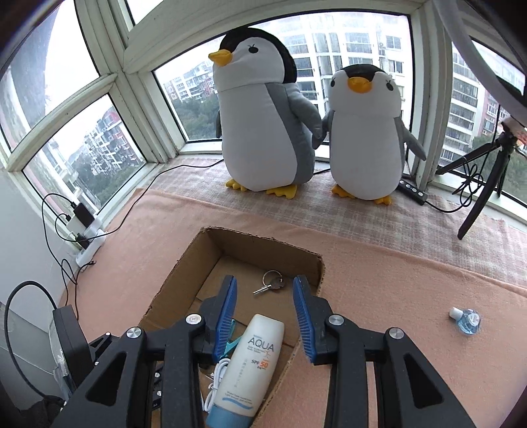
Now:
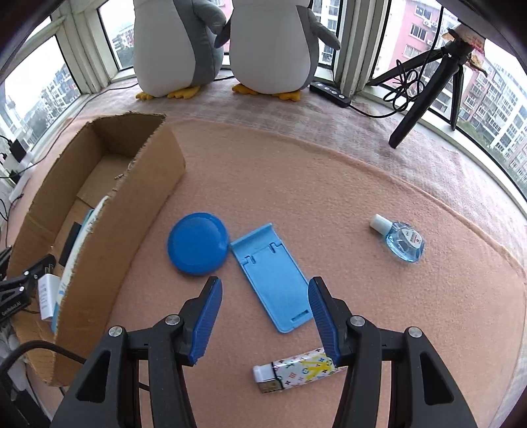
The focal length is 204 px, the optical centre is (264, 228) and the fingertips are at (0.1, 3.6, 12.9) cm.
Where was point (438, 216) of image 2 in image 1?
[490, 291]
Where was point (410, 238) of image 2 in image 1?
[473, 319]
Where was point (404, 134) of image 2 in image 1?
[468, 227]
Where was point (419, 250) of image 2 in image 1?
[477, 326]
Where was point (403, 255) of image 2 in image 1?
[468, 331]
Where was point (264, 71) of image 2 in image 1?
[363, 178]
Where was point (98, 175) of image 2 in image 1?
[219, 281]
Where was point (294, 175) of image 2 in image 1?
[403, 287]
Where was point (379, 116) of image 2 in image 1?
[450, 211]
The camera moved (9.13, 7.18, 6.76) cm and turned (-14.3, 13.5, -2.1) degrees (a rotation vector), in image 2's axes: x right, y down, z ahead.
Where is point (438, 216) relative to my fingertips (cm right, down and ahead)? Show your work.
Match in image 1: (490, 291)
Lens distortion: too large to triangulate
Estimated depth: about 16.7 cm
Right of the camera: about 19.6 cm
Down from the camera: about -1.4 cm
Offset = (right, down, depth) - fingertips = (19.6, -1.4, 16.7) - (0.1, 3.6, 12.9) = (19.5, -5.0, 3.8) cm
Between the fingers? no
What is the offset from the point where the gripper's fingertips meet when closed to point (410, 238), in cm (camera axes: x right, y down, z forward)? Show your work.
Match in image 1: (473, 319)
Lens distortion: too large to triangulate
Estimated depth: about 14.1 cm
Right of the camera: about 12.4 cm
Down from the camera: about 0.8 cm
Offset = (right, down, depth) - fingertips = (12.4, 0.8, 14.1) - (0.1, 3.6, 12.9) = (12.3, -2.8, 1.2) cm
Between the fingers? no
